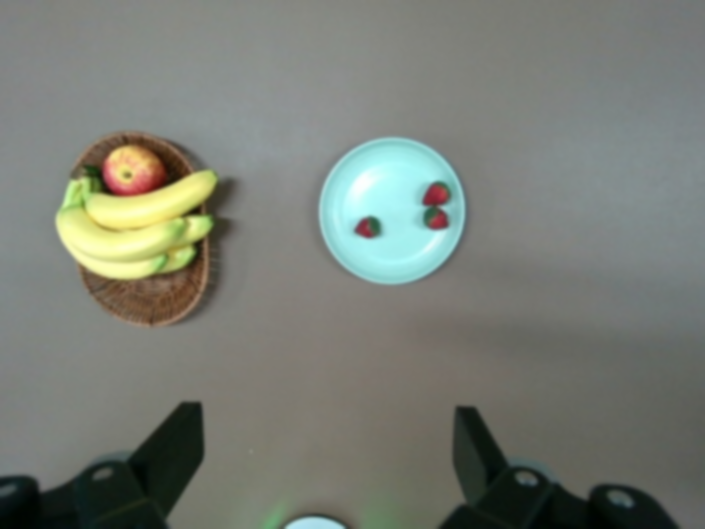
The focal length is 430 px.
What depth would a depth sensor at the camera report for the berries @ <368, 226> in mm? 580 mm
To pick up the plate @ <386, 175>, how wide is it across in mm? 200 mm
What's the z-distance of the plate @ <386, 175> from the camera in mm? 595 mm
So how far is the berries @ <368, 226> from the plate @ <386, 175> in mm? 78 mm
